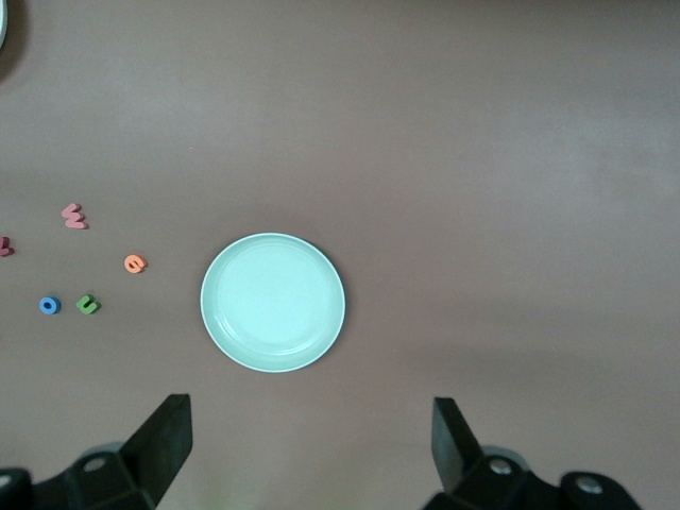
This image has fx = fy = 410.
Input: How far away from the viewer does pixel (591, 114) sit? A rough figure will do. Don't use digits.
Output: Five hundred thirty-nine millimetres
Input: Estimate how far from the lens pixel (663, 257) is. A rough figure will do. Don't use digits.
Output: Five hundred sixty-nine millimetres
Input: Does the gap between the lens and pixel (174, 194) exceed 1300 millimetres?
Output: No
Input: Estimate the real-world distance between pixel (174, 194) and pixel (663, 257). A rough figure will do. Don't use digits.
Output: Six hundred eighty-five millimetres
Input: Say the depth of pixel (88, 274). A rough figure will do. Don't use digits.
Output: Five hundred eighty-eight millimetres
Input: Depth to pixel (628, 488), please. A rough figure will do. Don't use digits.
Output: Six hundred twenty-two millimetres
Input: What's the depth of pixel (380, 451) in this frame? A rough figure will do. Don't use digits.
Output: Six hundred twenty-five millimetres
